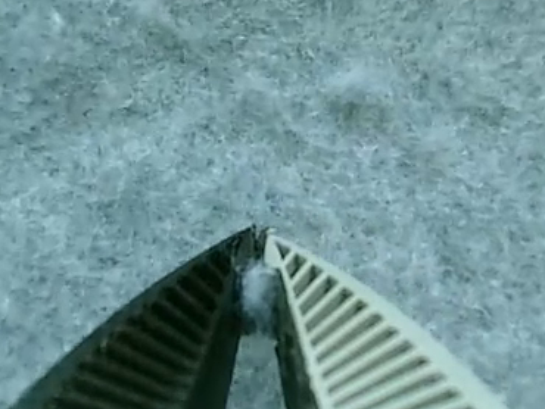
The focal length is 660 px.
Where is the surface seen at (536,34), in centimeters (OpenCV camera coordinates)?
(5.1, -3.2, 12.4)

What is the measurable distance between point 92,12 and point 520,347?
10.5 centimetres

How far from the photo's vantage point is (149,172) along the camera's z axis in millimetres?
131

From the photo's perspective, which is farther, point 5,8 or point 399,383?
point 5,8

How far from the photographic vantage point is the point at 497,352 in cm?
12.7

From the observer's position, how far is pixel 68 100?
13.2 cm

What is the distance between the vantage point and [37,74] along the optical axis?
133 millimetres

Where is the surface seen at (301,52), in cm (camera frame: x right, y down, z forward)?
(0.6, -3.0, 12.8)

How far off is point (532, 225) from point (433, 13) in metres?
0.045

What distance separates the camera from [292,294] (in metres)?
0.112

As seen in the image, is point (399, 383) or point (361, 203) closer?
point (399, 383)

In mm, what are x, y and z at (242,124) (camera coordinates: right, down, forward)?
(-6, -16, 129)

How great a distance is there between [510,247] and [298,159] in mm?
44

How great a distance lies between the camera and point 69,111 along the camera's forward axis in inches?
5.21

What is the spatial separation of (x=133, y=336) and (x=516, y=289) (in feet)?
0.233

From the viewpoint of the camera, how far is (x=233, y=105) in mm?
129

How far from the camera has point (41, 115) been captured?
133mm

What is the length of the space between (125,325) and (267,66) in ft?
0.183

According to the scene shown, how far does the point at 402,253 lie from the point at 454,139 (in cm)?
2.4

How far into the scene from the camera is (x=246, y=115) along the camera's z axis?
12.9 cm
